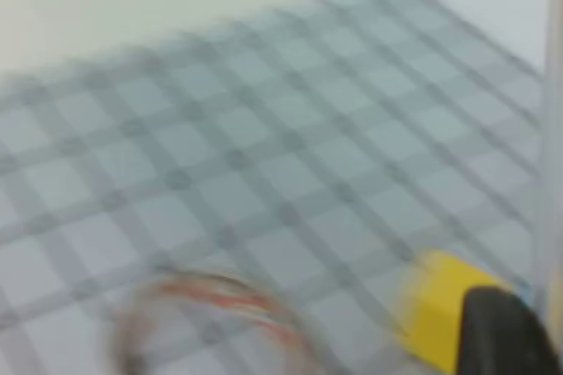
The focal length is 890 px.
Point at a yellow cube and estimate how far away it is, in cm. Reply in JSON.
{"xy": [434, 292], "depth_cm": 39.5}
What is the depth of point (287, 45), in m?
0.583
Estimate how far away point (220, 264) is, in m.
0.425
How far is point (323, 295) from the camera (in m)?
0.426
